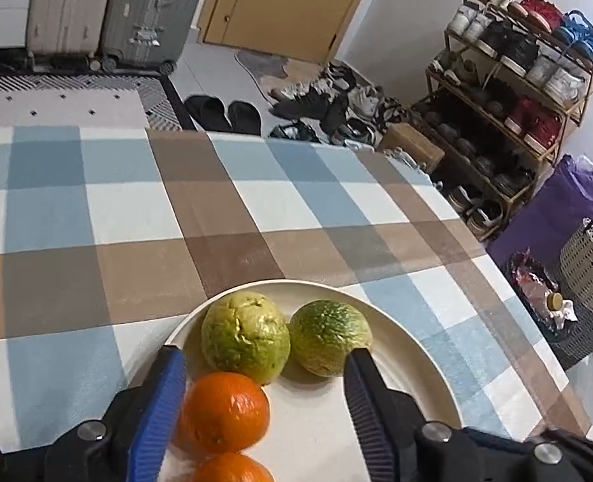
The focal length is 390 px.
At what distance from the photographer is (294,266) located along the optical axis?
0.327 metres

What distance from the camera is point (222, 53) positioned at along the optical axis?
2161 mm

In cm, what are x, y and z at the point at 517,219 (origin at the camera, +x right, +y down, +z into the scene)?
(94.8, -9.7, 148.7)

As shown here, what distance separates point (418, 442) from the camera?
7.4 cm

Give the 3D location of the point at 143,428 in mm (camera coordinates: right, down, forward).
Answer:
(-34, 43, 77)

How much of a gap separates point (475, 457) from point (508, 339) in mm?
391

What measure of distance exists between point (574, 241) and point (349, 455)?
124.5 cm

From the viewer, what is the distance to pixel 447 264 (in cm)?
43.8

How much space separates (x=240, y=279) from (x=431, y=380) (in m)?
0.165

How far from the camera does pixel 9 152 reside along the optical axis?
281 millimetres

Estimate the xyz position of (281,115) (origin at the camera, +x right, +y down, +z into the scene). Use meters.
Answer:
(-0.064, -0.584, 1.756)

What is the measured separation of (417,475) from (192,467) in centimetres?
15.2

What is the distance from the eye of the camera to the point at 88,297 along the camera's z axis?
22.8 centimetres

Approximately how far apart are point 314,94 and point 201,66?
2.082 ft

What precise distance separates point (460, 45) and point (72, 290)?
7.002 ft

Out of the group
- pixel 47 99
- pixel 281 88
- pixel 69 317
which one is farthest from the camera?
pixel 281 88

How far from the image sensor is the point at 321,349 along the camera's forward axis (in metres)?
0.232

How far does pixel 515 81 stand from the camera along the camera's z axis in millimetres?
1546

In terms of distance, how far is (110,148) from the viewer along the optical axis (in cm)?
34.0

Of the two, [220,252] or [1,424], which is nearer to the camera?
[1,424]

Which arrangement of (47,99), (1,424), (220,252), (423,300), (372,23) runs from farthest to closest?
(372,23) → (47,99) → (423,300) → (220,252) → (1,424)

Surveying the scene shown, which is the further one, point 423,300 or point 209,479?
point 423,300
